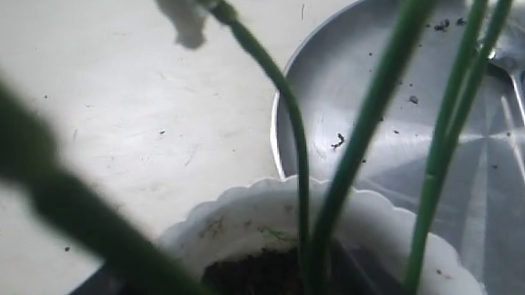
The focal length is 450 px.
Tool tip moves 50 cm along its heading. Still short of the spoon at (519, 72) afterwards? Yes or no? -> No.
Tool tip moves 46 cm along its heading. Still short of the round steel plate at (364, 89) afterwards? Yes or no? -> No.
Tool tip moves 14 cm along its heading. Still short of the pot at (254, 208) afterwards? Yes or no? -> No.
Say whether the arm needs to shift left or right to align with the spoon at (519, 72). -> Right.
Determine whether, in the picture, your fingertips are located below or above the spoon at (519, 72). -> Below.
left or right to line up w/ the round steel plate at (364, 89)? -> Right.
